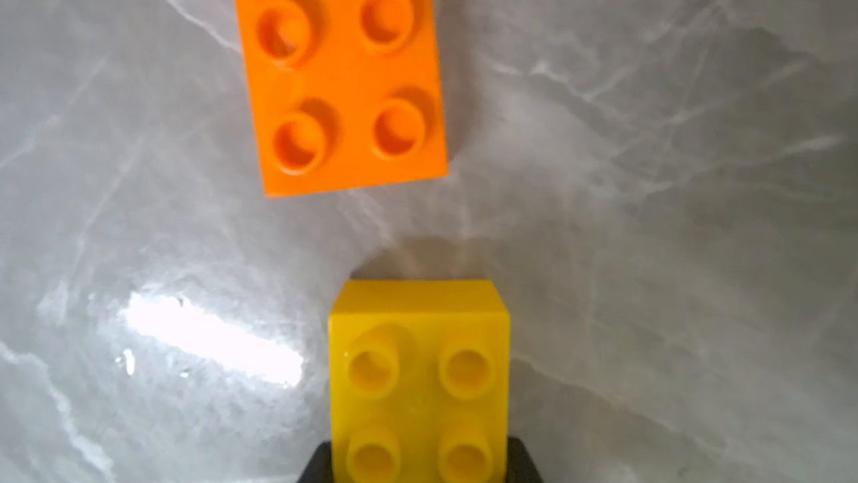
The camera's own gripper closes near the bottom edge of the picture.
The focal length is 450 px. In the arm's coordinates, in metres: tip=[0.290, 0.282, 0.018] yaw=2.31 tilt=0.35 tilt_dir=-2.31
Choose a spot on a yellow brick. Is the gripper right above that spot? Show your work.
Yellow brick: pixel (421, 368)
Going straight down, the gripper lands at: (404, 469)
Error right in the image ≈ 0.003 m
Error up in the image ≈ 0.027 m
Image right, in the arm's axes = (cos(yaw), sin(yaw)) = (cos(2.31), sin(2.31)) = (-0.674, 0.739)
Image up, in the arm's axes = (-sin(yaw), cos(yaw)) = (-0.739, -0.674)
Move = error right · image right + error up · image up = 0.003 · (-0.674, 0.739) + 0.027 · (-0.739, -0.674) = (-0.022, -0.016) m
New position = tip + move = (0.290, 0.282) + (-0.022, -0.016) = (0.268, 0.266) m
Length of the move = √((-0.022)² + (-0.016)²) = 0.027 m
Lined up (within 0.02 m)? 0.027 ≥ 0.02, so no
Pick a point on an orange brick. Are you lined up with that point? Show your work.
Orange brick: pixel (333, 22)
Going straight down, the gripper lands at: (404, 469)
Error right in the image ≈ -0.012 m
Error up in the image ≈ 0.082 m
Image right, in the arm's axes = (cos(yaw), sin(yaw)) = (cos(2.31), sin(2.31)) = (-0.674, 0.739)
Image up, in the arm's axes = (-sin(yaw), cos(yaw)) = (-0.739, -0.674)
Move = error right · image right + error up · image up = -0.012 · (-0.674, 0.739) + 0.082 · (-0.739, -0.674) = (-0.053, -0.064) m
New position = tip + move = (0.290, 0.282) + (-0.053, -0.064) = (0.237, 0.218) m
Length of the move = √((-0.053)² + (-0.064)²) = 0.083 m
Lined up (within 0.02 m)? 0.083 ≥ 0.02, so no
